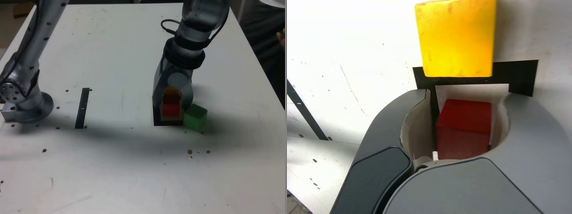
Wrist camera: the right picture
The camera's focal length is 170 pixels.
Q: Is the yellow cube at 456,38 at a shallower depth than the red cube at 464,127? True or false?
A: True.
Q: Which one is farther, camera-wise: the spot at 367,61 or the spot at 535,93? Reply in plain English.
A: I think the spot at 367,61.
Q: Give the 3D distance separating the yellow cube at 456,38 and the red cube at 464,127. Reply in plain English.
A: Around 0.063 meters, point to point.
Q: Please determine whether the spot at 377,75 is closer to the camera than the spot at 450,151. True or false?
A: False.
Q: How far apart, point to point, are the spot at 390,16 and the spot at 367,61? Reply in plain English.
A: Somewhere around 0.049 meters.
